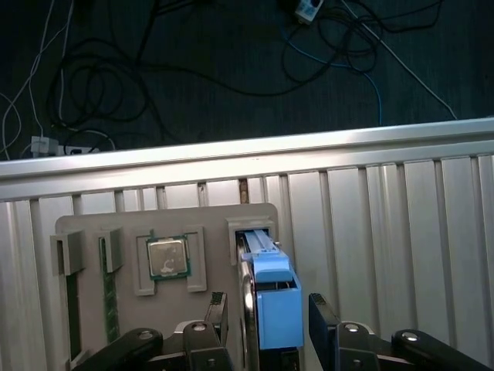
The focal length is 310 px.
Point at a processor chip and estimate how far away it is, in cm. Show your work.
Location: (168, 262)
Endpoints: (166, 238), (170, 277)
Size in pixels = sqrt((170 - 166)**2 + (277 - 238)**2) = 39 px
Actual size ~ 3.6 cm
Distance from the camera = focal length * actual size / size in pixels = 310 * 3.6 / 39 = 28.6 cm
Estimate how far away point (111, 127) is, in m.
1.103
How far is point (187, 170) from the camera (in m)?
0.297
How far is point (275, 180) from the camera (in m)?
0.300
